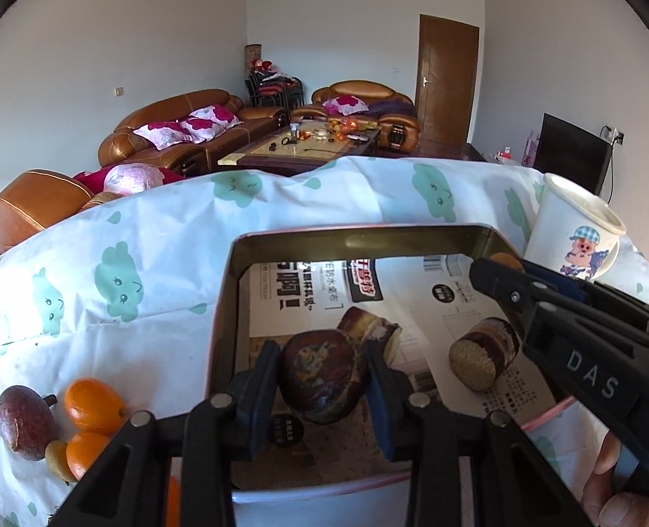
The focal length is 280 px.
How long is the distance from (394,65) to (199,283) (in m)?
4.326

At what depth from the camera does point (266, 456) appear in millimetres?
107

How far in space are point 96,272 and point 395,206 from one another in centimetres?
25.4

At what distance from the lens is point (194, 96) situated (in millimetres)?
2425

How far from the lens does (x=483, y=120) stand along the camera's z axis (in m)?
3.068

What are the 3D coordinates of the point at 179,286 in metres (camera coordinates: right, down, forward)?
(-0.111, 0.016, 0.189)

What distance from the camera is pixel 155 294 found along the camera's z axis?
184 millimetres

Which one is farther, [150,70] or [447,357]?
[150,70]

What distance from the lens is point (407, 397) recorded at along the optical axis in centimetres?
7.4

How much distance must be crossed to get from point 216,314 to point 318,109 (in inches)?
137.00

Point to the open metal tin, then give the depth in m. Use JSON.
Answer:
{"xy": [233, 259], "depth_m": 0.163}

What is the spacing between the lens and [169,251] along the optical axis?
7.25 inches

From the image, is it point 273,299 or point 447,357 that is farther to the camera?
point 273,299

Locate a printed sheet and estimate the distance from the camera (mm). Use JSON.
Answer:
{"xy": [422, 296], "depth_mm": 195}

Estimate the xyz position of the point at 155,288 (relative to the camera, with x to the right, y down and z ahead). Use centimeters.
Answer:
(-13.0, 1.7, 18.4)

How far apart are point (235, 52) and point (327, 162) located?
3368 millimetres

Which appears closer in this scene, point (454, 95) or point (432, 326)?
point (432, 326)

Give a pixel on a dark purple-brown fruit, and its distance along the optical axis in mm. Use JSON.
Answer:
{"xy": [322, 376], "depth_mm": 92}

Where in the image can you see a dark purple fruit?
(26, 421)

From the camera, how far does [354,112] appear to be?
2.985 m

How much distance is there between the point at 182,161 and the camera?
1.705 m
